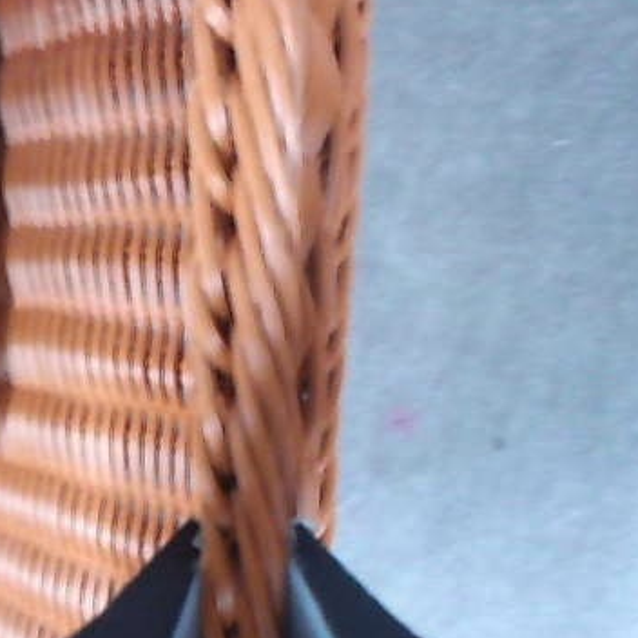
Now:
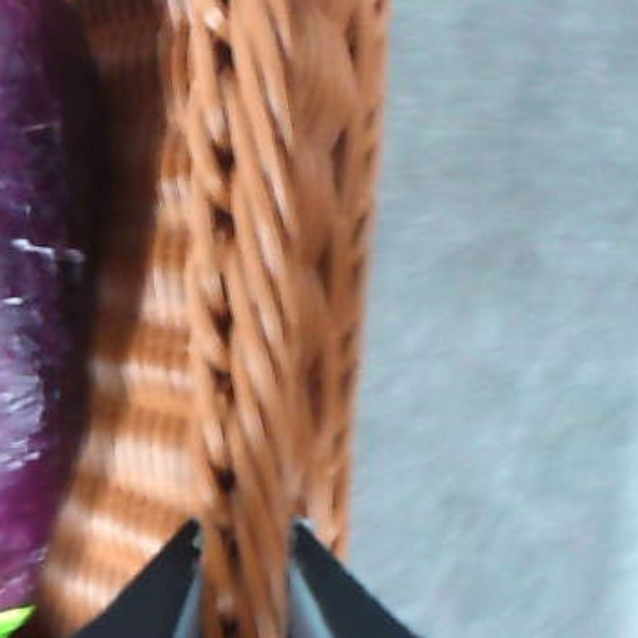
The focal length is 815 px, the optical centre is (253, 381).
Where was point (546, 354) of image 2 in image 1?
[421, 159]
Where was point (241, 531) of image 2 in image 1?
moved
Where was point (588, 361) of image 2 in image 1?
[448, 163]
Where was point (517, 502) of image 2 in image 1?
[402, 262]
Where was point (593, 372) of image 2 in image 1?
[451, 170]
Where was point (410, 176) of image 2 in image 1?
hidden
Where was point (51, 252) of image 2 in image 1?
hidden
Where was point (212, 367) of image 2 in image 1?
moved
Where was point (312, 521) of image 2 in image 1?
moved
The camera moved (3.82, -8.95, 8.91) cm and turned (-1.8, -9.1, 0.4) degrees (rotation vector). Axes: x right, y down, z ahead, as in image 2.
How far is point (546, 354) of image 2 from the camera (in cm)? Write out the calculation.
In image 1: (421, 159)
Lens distortion: small
Corrected for the turn = (421, 159) rotated by (1.8, 9.1, -0.4) degrees = (562, 118)
Disparity in y = 118 - 354 = -236 px
Pixels from centre = 118 - 381 = -263 px
Depth = (focal length * move down - pixels from centre * move ahead) / disparity = (815 * (-8.95) - (-263) * 8.91) / (-236) = (-7294.25 - (-2343.33)) / (-236) = -4950.92 / (-236) = 21.0 cm
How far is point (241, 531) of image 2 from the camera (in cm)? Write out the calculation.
In image 1: it moved, so can't triangulate
Depth by eye ≈ 11.1 cm
